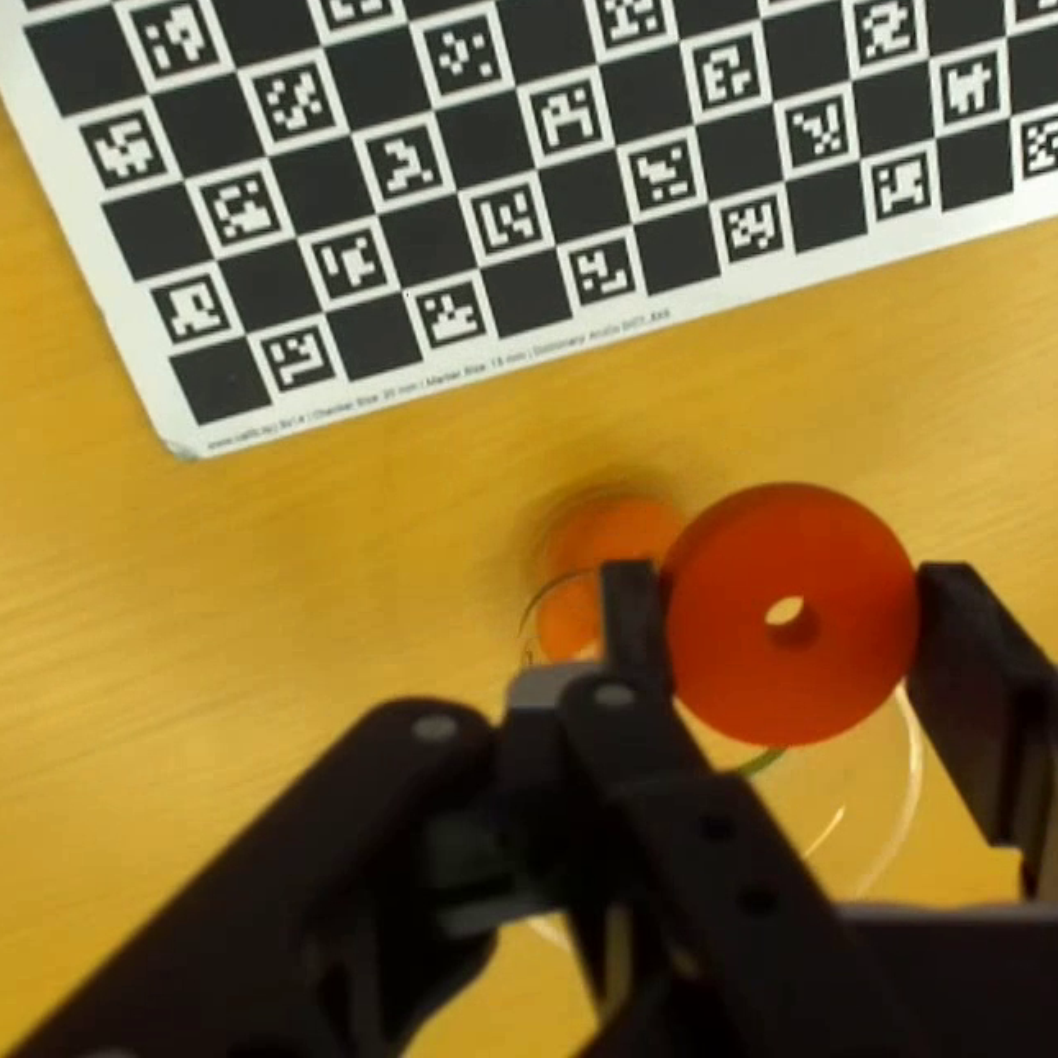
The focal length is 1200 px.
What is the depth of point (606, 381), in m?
0.326
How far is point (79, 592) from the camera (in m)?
0.328
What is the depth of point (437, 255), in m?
0.296
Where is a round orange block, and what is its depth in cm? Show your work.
Position in the image: (791, 673)
Edges: (785, 484), (798, 746)
Size in pixels = √((798 − 785)² + (746 − 484)²) = 262 px
Physical size ≈ 3.5 cm
Distance = focal length × physical size / size in pixels = 1200 × 3.5 / 262 = 16.0 cm
